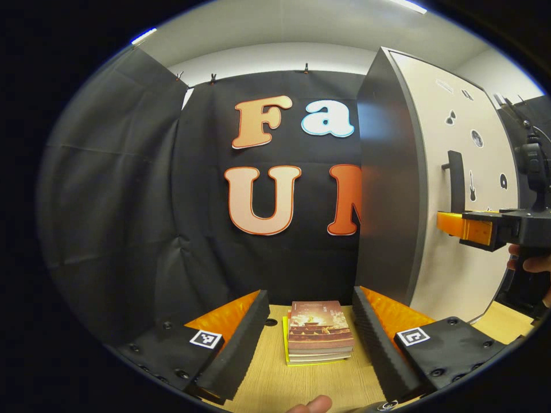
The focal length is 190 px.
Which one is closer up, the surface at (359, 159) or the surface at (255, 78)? The surface at (359, 159), it seems.
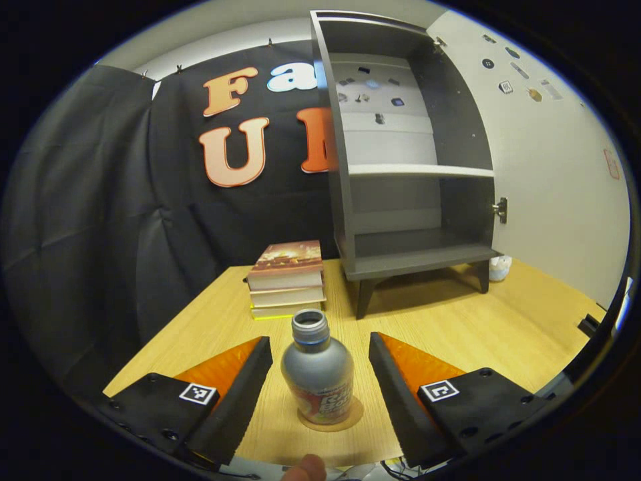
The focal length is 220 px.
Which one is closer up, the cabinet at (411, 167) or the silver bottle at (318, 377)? The silver bottle, it seems.
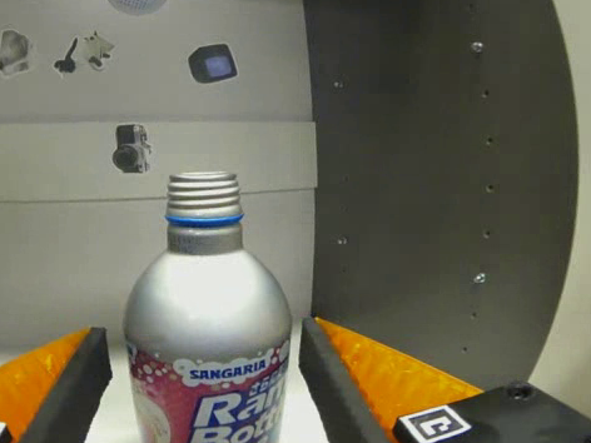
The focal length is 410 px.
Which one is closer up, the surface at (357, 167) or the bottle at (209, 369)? The bottle at (209, 369), it seems.
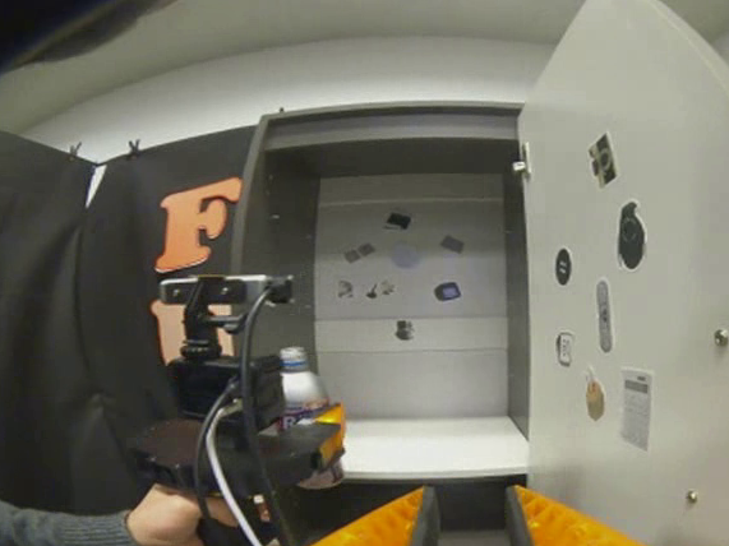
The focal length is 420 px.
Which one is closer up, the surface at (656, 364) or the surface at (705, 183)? The surface at (705, 183), it seems.
